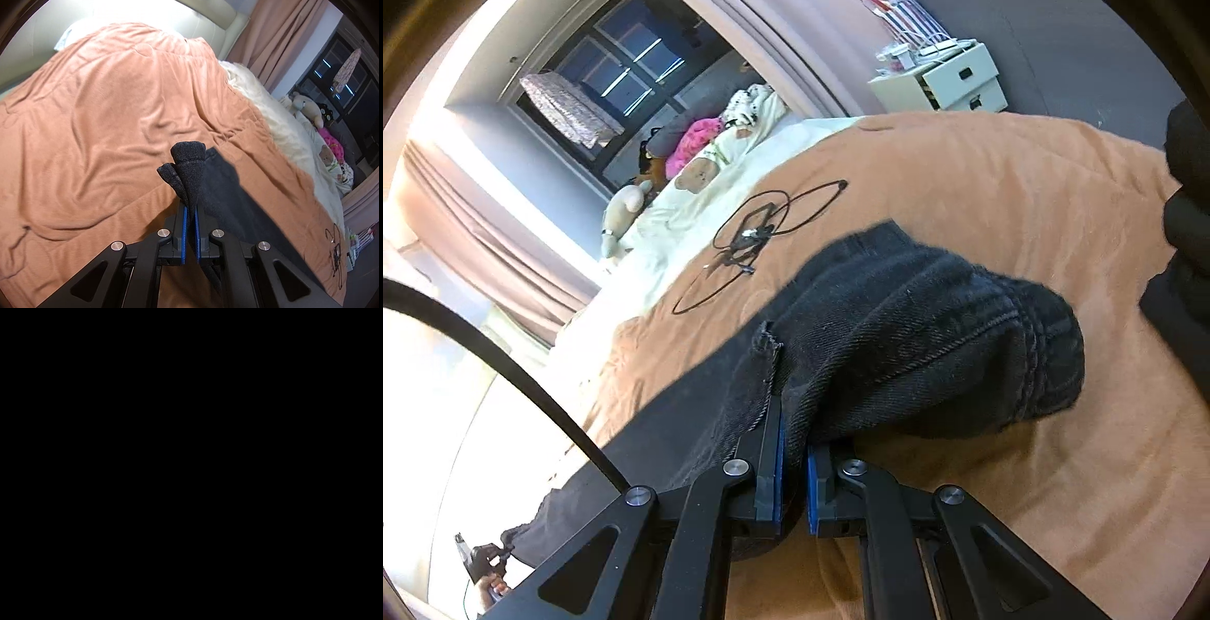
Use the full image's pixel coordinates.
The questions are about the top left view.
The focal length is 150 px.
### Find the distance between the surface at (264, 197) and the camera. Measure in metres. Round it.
~0.32 m

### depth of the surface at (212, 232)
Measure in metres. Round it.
~0.07 m

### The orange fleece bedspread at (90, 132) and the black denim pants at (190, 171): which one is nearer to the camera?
the black denim pants

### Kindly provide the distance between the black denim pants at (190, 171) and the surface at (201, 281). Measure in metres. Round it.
~0.19 m

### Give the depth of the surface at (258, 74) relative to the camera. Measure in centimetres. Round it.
~102 cm

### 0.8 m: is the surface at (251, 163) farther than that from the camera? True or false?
false

